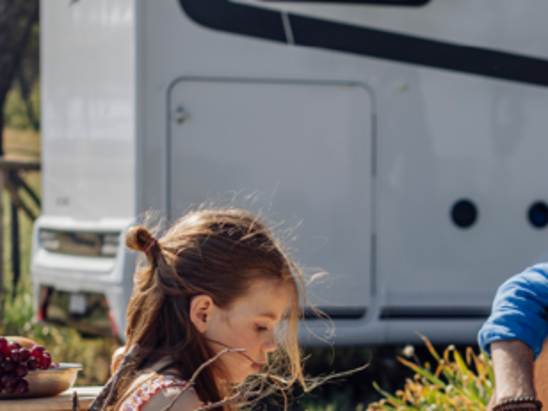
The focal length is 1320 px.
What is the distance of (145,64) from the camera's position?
17.7 ft

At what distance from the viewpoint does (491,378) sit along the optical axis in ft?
12.3

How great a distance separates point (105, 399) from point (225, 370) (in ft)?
1.37

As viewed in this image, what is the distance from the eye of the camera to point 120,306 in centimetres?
535

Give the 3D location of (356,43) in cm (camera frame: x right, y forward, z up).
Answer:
(34, 542, 66)

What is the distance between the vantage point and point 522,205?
5394 mm

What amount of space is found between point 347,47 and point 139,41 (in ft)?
2.67

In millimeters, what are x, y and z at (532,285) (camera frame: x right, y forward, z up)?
(585, 2955, -182)

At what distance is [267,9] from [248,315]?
3108mm

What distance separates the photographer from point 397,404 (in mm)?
4074

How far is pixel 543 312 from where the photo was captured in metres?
2.91

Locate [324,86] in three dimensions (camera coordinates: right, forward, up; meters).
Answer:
(0.21, 5.40, 0.48)

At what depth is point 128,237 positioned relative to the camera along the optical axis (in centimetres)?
243

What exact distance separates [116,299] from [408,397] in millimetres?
1687

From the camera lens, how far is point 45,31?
636cm

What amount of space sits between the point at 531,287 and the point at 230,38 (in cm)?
269

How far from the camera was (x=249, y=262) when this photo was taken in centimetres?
242

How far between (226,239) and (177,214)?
3.00 m
